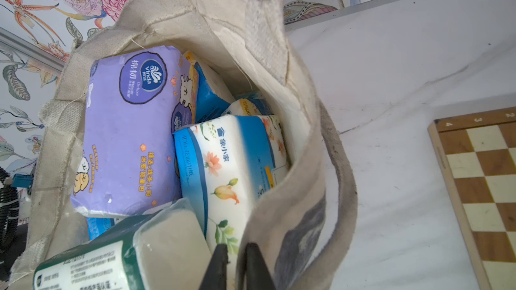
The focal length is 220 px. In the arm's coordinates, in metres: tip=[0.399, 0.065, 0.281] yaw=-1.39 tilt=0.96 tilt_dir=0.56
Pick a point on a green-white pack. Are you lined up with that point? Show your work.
Green-white pack: at (93, 286)
Where the gripper would land if lowered straight down: (321, 240)
Error right in the image: about -0.086 m
Error up in the image: about -0.017 m
Image right, in the arm's axes = (cos(yaw), sin(yaw)) = (cos(-1.39), sin(-1.39)) = (0.180, -0.984)
Image up, in the arm's axes = (-sin(yaw), cos(yaw)) = (0.984, 0.180)
Move = error right * image right + error up * image up = -0.086 * (0.180, -0.984) + (-0.017) * (0.984, 0.180) = (-0.032, 0.082) m
Target = tip + move = (0.399, 0.065) + (-0.032, 0.082) = (0.367, 0.147) m
Distance to move = sqrt((-0.032)^2 + 0.082^2) = 0.088 m
Lined up (within 0.02 m)? 0.088 >= 0.02, so no
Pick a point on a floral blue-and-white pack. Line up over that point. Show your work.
Floral blue-and-white pack: at (226, 163)
Where the gripper would land if lowered straight down: (321, 240)
Error right in the image: about -0.023 m
Error up in the image: about 0.051 m
Image right, in the arm's axes = (cos(yaw), sin(yaw)) = (cos(-1.39), sin(-1.39)) = (0.180, -0.984)
Image up, in the arm's axes = (-sin(yaw), cos(yaw)) = (0.984, 0.180)
Move = error right * image right + error up * image up = -0.023 * (0.180, -0.984) + 0.051 * (0.984, 0.180) = (0.046, 0.032) m
Target = tip + move = (0.399, 0.065) + (0.046, 0.032) = (0.445, 0.097) m
Distance to move = sqrt(0.046^2 + 0.032^2) = 0.056 m
Already lined up (within 0.02 m)? 0.056 >= 0.02, so no
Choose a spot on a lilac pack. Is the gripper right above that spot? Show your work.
Lilac pack: at (130, 136)
Where the gripper would land if lowered straight down: (321, 240)
Error right in the image: about -0.100 m
Error up in the image: about 0.075 m
Image right, in the arm's axes = (cos(yaw), sin(yaw)) = (cos(-1.39), sin(-1.39)) = (0.180, -0.984)
Image up, in the arm's axes = (-sin(yaw), cos(yaw)) = (0.984, 0.180)
Move = error right * image right + error up * image up = -0.100 * (0.180, -0.984) + 0.075 * (0.984, 0.180) = (0.056, 0.112) m
Target = tip + move = (0.399, 0.065) + (0.056, 0.112) = (0.455, 0.177) m
Distance to move = sqrt(0.056^2 + 0.112^2) = 0.125 m
Lined up (within 0.02 m)? 0.125 >= 0.02, so no
